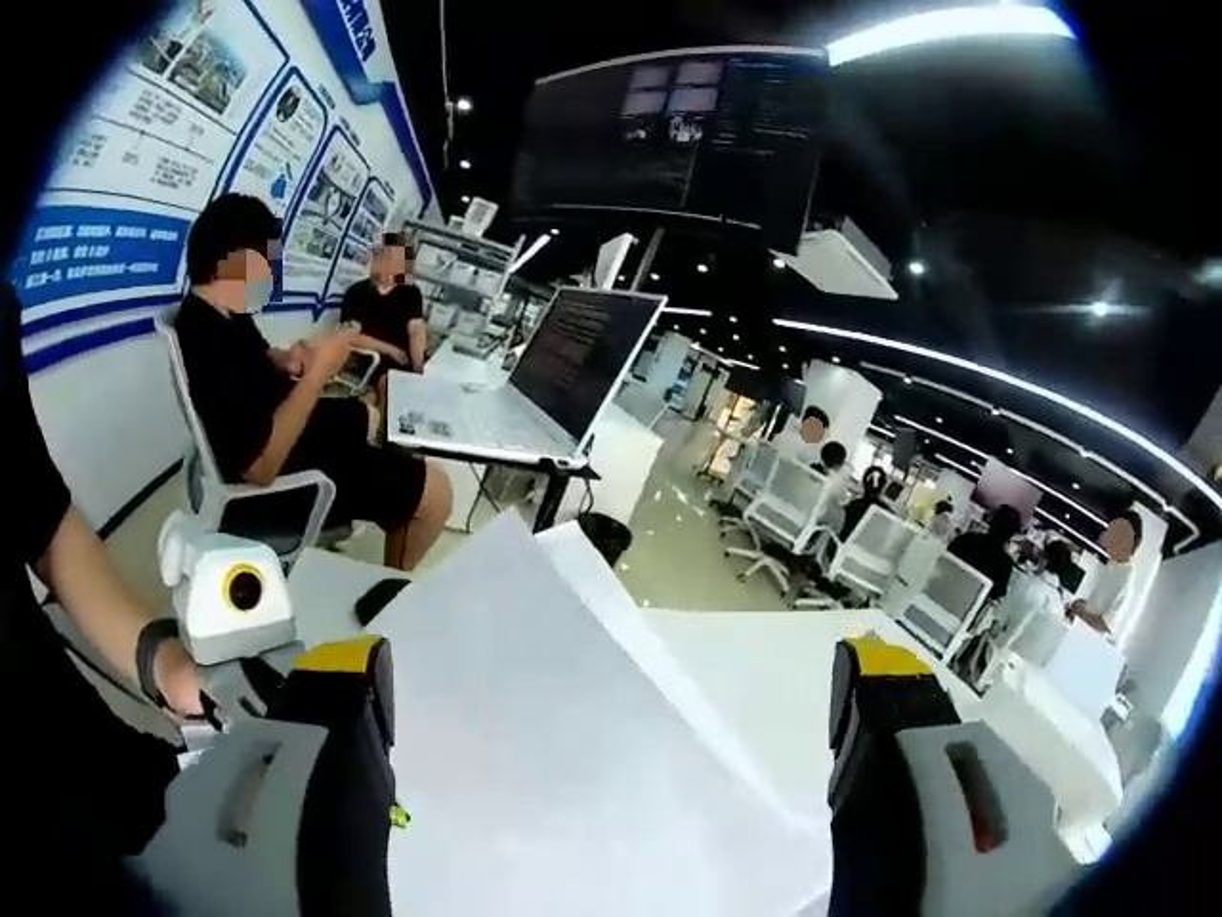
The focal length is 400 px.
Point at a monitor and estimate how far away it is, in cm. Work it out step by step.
Location: (583, 348)
Edges: (546, 412), (615, 291)
Span in pixels = sqrt((615 - 546)^2 + (412 - 291)^2) = 139 px
Physical span ≈ 21.6 cm
Distance from the camera = focal length * physical span / span in pixels = 400 * 21.6 / 139 = 62.2 cm
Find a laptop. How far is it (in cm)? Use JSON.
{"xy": [541, 415], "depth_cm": 61.3}
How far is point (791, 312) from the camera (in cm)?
436.2
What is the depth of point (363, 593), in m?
0.327
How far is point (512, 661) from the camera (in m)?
0.131
